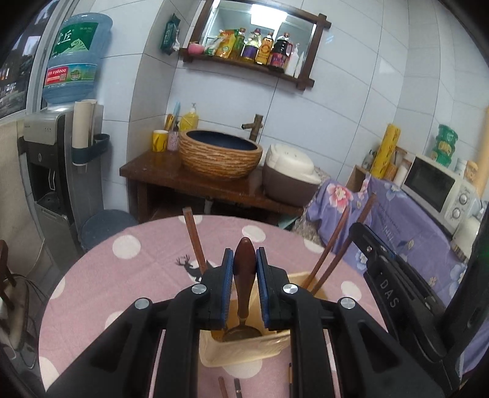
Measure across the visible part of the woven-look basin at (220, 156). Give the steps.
Actual span ≈ 34.5 cm
Edge pixels: (178, 150), (259, 161)
Apparent span = √((259 − 178)² + (161 − 150)²) = 82 px
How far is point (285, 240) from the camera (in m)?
0.528
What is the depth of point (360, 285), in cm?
41.9
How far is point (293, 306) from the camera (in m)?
0.067
